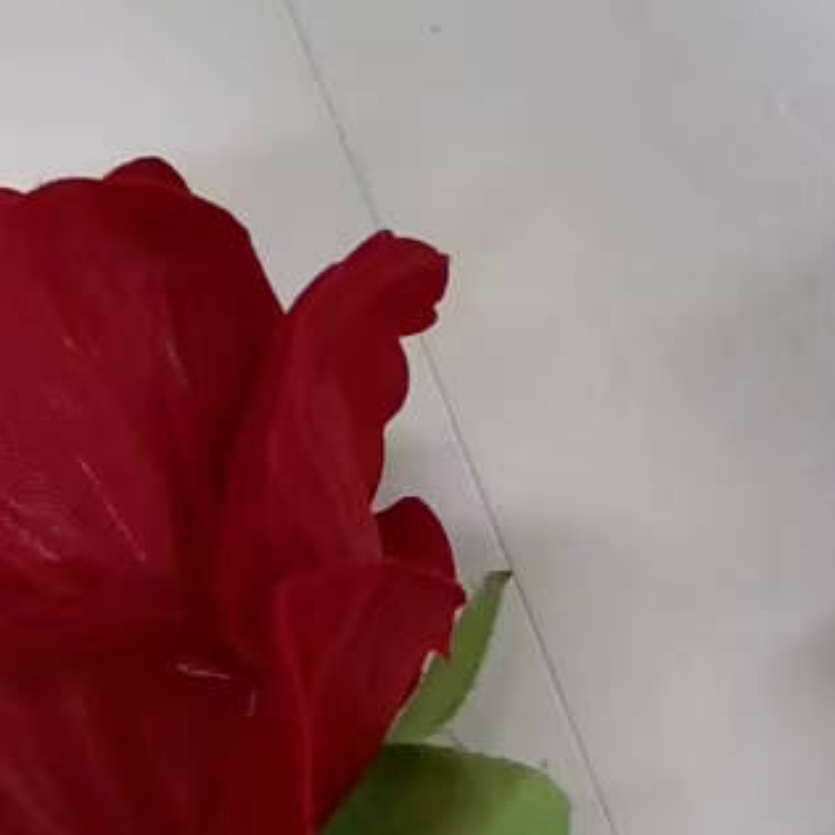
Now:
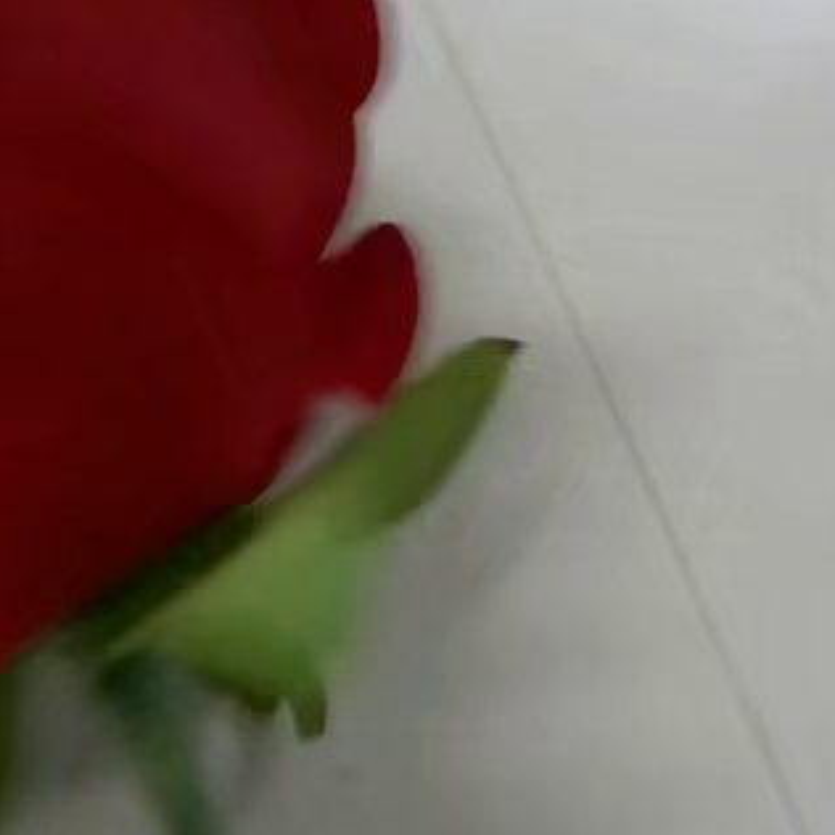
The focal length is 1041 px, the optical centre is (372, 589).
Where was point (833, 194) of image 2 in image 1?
[717, 447]
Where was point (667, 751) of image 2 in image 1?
out of view
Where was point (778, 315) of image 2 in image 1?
[667, 548]
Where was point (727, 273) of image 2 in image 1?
[627, 511]
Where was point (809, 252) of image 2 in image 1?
[695, 495]
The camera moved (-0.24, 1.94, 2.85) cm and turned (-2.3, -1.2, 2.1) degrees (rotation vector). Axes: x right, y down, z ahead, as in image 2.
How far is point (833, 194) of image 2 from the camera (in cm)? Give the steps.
Match in image 1: (717, 447)
Lens distortion: small
Without the rotation = (717, 447) rotated by (2.3, 1.2, -2.1) degrees = (737, 390)
Parallax in y = 390 − 194 = 196 px
Pixels from centre = 390 − 589 = -199 px
Depth = (focal length × move down − pixels from centre × move ahead) / parallax = (1041 × 1.94 − (-199) × 2.85) / 196 = (2019.54 − (-567.15)) / 196 = 2586.69 / 196 = 13.2 cm
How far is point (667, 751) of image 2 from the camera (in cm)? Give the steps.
Match in image 1: out of view, so can't triangulate
Depth by eye ≈ 11.7 cm
